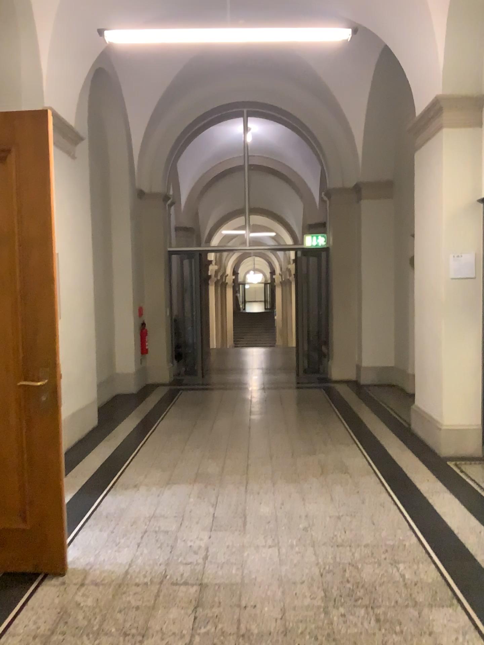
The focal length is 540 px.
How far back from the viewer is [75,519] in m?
3.45

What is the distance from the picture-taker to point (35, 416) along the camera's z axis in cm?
275

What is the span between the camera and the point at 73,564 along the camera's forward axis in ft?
9.48

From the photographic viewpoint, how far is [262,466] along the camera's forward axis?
445 cm

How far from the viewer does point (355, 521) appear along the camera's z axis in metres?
3.36

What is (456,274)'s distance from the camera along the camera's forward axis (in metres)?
4.62

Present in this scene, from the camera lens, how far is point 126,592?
103 inches

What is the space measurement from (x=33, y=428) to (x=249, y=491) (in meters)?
1.75

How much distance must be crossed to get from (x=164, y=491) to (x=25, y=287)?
1927 millimetres

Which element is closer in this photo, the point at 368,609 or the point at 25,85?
the point at 368,609

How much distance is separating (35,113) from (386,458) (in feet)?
11.9

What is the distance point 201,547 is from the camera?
3061 millimetres

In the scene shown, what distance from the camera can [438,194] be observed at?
4.62 m

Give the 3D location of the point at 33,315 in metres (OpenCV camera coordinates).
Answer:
(-1.06, -0.03, 2.71)

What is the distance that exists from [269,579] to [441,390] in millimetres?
2600

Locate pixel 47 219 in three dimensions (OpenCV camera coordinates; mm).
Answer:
(-967, -503, 2672)

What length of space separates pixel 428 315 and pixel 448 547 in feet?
7.33

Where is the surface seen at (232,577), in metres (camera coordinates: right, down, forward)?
(-0.06, 1.30, 2.73)

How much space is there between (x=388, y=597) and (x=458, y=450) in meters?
2.41
